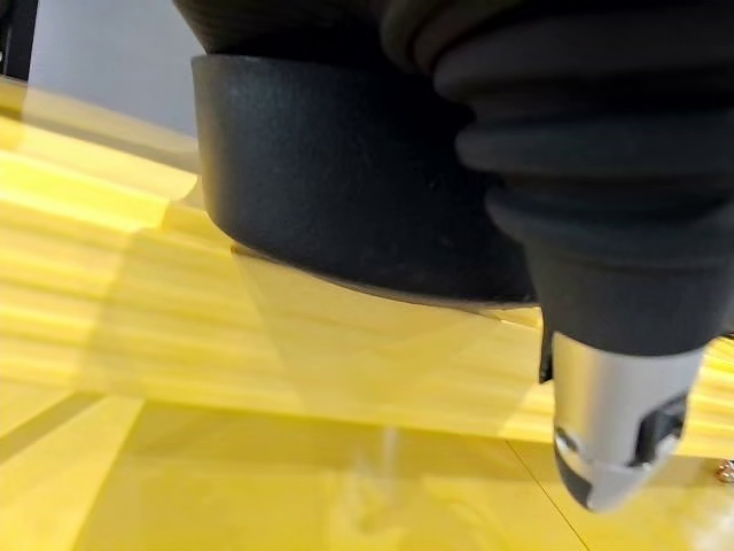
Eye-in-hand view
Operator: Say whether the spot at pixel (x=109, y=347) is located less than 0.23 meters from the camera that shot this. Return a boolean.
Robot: True
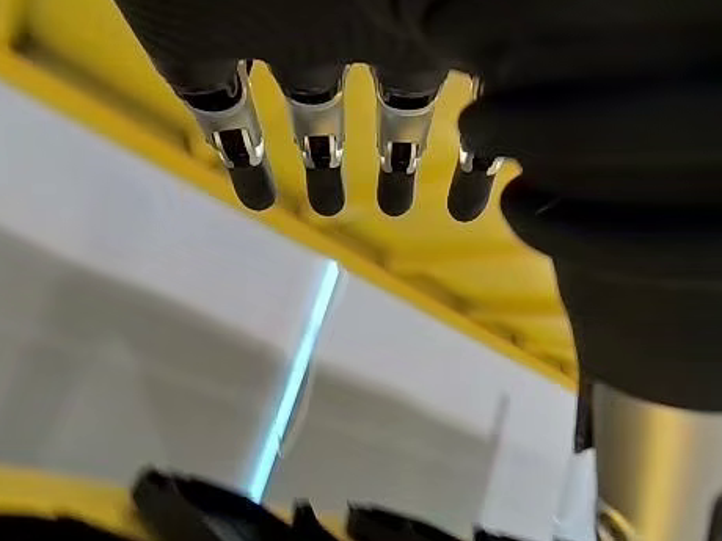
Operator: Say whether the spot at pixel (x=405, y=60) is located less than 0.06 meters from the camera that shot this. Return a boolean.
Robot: False
